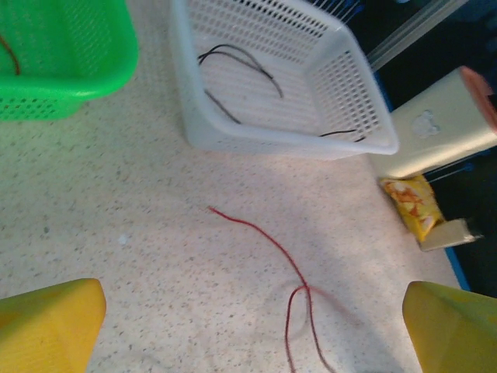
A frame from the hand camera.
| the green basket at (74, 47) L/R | left |
